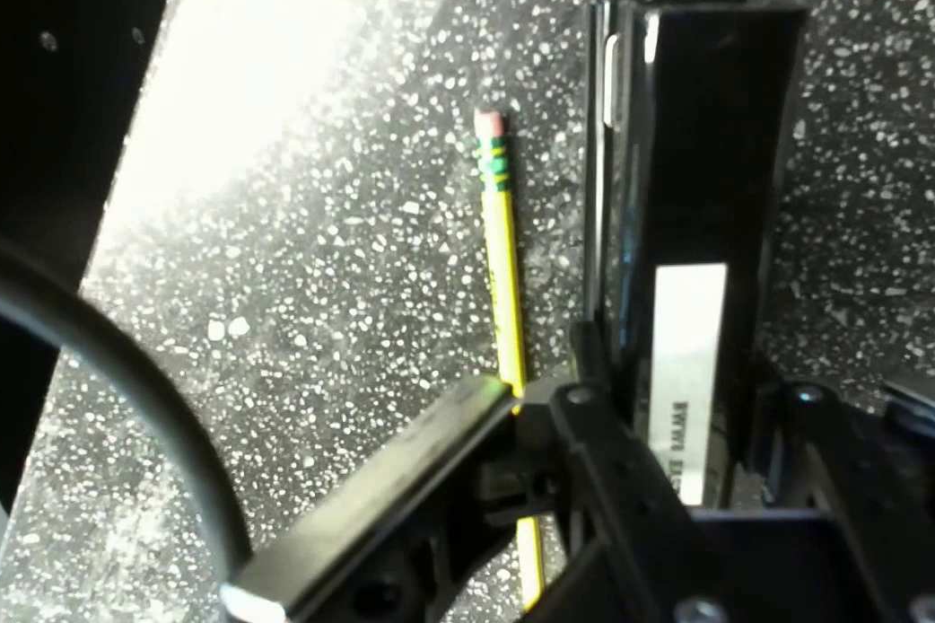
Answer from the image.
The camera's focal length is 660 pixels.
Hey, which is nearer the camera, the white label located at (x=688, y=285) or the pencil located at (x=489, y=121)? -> Looks like the white label.
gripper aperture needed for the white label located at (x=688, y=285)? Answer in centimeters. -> 1.3 centimeters wide.
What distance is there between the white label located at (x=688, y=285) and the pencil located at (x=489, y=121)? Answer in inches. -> Looks like 2.7 inches.
